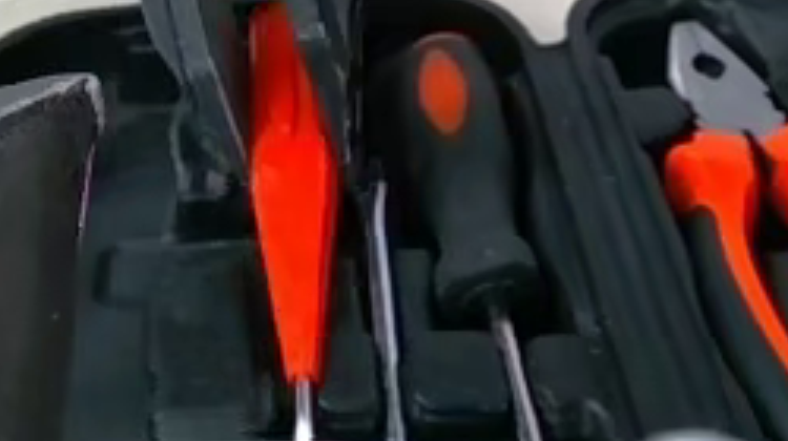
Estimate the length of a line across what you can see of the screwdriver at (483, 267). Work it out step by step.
True size ≈ 2.0 cm
Endpoints: (437, 278), (532, 257)
Apparent size = √((532 - 437)² + (278 - 257)²) = 97 px
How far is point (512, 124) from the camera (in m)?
0.298
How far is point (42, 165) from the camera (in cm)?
8.6
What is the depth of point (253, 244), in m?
0.268
